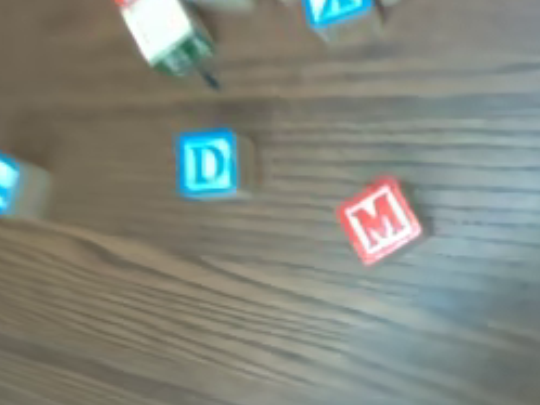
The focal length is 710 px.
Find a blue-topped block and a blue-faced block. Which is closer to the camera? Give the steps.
Blue-topped block: pixel (215, 150), depth: about 33.7 cm
Blue-faced block: pixel (7, 183), depth: about 38.0 cm
Comparison: 33.7 < 38.0
Answer: blue-topped block
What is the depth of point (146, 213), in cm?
38.7
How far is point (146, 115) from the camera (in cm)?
38.4
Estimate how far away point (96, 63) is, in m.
0.393
